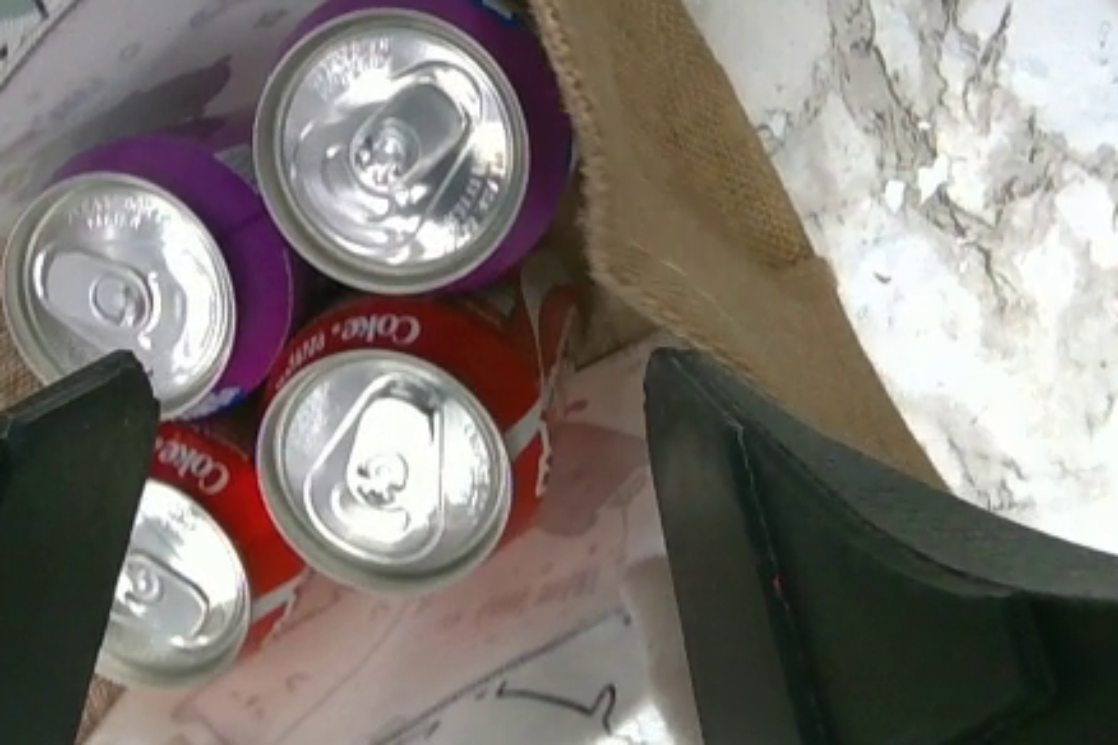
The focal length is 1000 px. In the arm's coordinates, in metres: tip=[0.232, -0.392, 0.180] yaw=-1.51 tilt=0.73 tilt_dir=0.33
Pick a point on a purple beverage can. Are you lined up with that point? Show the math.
Purple beverage can: pixel (412, 118)
Spot straight below the gripper: (468, 296)
Offset right in the picture ≈ -0.009 m
Offset up in the picture ≈ 0.036 m
Picture right, in the arm's axes = (cos(yaw), sin(yaw)) = (cos(-1.51), sin(-1.51)) = (0.061, -0.998)
Picture up, in the arm's axes = (-sin(yaw), cos(yaw)) = (0.998, 0.061)
Move = offset right × picture right + offset up × picture up = -0.009 × (0.061, -0.998) + 0.036 × (0.998, 0.061) = (0.035, 0.011) m
New position = tip + move = (0.232, -0.392) + (0.035, 0.011) = (0.267, -0.381) m
Distance to move = √(0.035² + 0.011²) = 0.037 m
Lined up (within 0.02 m)? 0.037 ≥ 0.02, so no
